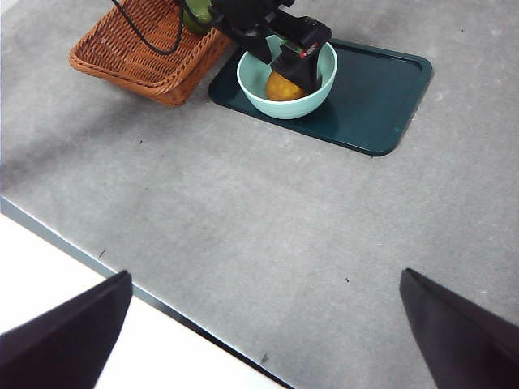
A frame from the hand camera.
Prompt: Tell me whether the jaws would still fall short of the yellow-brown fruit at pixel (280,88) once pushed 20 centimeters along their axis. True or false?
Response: true

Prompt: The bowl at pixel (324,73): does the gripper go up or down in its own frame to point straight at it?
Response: up

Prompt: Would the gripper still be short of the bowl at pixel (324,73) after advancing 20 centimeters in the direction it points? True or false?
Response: true

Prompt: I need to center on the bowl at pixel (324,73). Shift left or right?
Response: right

